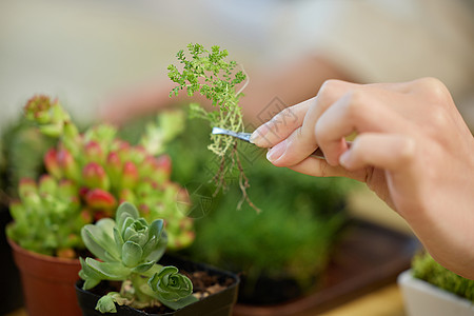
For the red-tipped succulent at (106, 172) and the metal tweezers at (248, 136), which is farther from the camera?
the red-tipped succulent
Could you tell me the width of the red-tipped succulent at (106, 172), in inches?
roughly 4.9 in
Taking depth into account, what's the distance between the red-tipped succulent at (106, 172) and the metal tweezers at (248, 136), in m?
roughly 0.116 m
